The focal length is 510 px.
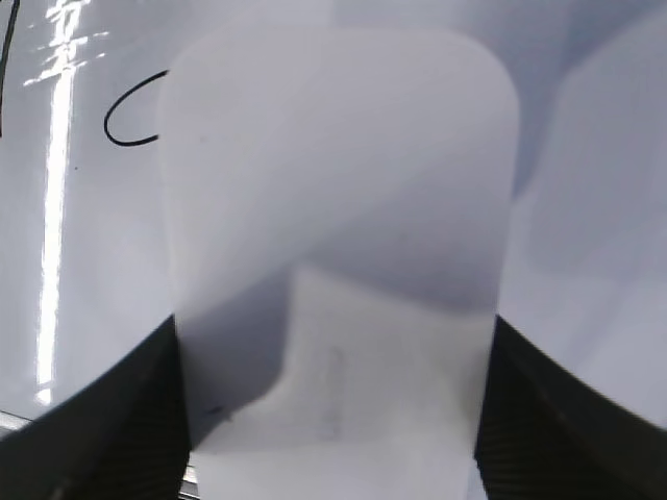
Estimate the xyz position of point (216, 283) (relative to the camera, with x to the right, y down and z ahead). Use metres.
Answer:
(-0.023, 0.010, 0.100)

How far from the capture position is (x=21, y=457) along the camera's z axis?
65 millimetres

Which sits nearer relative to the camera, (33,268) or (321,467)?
(321,467)

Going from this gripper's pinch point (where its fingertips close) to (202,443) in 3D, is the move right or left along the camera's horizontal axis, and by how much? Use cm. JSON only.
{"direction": "left", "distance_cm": 2.8}

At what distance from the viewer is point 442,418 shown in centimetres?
11.3

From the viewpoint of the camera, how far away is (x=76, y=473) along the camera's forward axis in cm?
6.2

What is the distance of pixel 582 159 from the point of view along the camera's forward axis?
0.189m

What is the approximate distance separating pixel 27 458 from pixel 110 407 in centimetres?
1.4

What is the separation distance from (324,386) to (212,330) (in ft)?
0.088

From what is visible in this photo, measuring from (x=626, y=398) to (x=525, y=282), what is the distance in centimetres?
7.1

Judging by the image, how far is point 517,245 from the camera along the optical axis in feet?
0.673

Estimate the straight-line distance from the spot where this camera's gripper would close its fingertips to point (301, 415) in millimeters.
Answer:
19

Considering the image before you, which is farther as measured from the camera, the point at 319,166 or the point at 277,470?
the point at 277,470

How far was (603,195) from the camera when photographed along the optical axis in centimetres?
19.3

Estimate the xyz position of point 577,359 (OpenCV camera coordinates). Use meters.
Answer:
(0.104, 0.055, 0.221)

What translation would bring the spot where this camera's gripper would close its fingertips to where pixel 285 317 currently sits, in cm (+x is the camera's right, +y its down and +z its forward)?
(-0.9, -0.8, -1.8)

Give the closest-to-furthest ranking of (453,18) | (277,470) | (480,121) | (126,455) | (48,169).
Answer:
1. (126,455)
2. (480,121)
3. (277,470)
4. (453,18)
5. (48,169)

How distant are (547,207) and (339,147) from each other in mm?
132

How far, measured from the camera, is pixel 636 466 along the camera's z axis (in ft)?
0.202

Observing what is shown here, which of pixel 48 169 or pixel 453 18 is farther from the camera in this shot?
pixel 48 169

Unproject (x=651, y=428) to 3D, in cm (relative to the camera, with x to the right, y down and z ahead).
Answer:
(4.4, 2.8, 7.2)

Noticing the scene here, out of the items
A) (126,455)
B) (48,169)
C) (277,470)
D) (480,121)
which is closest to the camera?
(126,455)

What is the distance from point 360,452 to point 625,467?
0.216ft

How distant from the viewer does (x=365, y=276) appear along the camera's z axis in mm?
100

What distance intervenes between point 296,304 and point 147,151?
0.136 meters

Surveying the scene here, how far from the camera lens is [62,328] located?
24.9cm

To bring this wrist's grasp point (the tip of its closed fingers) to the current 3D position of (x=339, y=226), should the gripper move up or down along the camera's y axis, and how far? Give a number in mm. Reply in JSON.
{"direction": "up", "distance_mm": 26}
